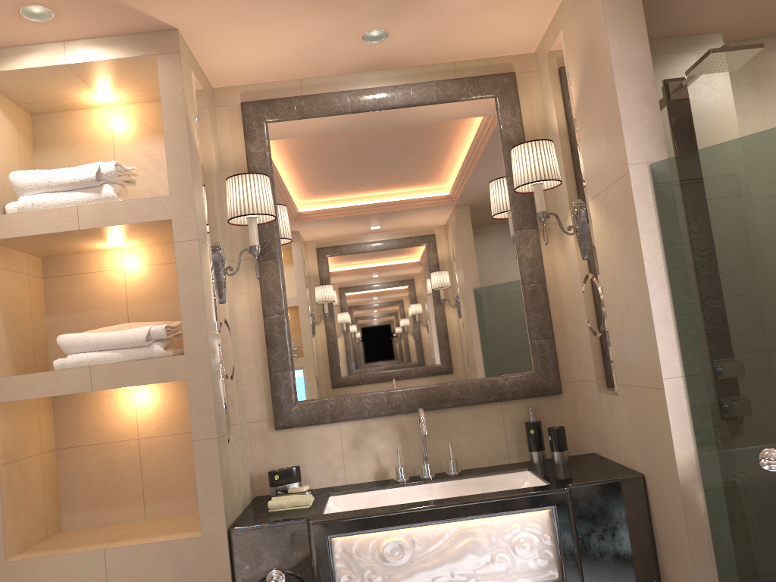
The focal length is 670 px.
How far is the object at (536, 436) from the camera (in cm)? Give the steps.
Edge pixels: (530, 408), (538, 465)
Actual span ≈ 22.2 cm
Span in pixels = sqrt((538 - 530)^2 + (465 - 408)^2) = 58 px
Distance = focal length * actual span / span in pixels = 670 * 22.2 / 58 = 256.4 cm
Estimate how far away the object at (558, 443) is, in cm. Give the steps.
Edge pixels: (556, 426), (562, 465)
Actual span ≈ 14.9 cm
Span in pixels = sqrt((562 - 556)^2 + (465 - 426)^2) = 39 px
Distance = focal length * actual span / span in pixels = 670 * 14.9 / 39 = 256.0 cm
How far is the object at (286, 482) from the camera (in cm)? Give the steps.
Edge pixels: (268, 484), (301, 478)
Actual span ≈ 12.2 cm
Span in pixels = sqrt((301 - 268)^2 + (484 - 478)^2) = 34 px
Distance = focal length * actual span / span in pixels = 670 * 12.2 / 34 = 240.4 cm
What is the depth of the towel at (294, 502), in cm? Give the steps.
Edge pixels: (267, 504), (314, 500)
Actual span ≈ 16.0 cm
Span in pixels = sqrt((314 - 267)^2 + (504 - 500)^2) = 47 px
Distance = focal length * actual span / span in pixels = 670 * 16.0 / 47 = 228.1 cm
